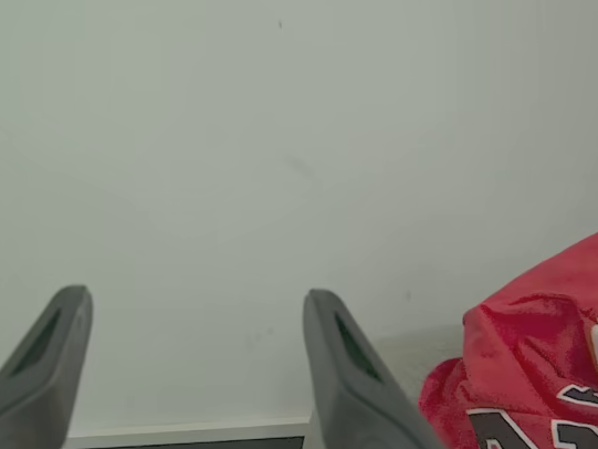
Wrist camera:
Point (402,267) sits 71 centimetres from the camera.
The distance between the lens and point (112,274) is 66 centimetres.
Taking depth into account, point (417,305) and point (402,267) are 6 centimetres apart.
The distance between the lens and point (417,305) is 73 centimetres.
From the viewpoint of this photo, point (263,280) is 69 centimetres away.
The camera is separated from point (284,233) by 67 centimetres.
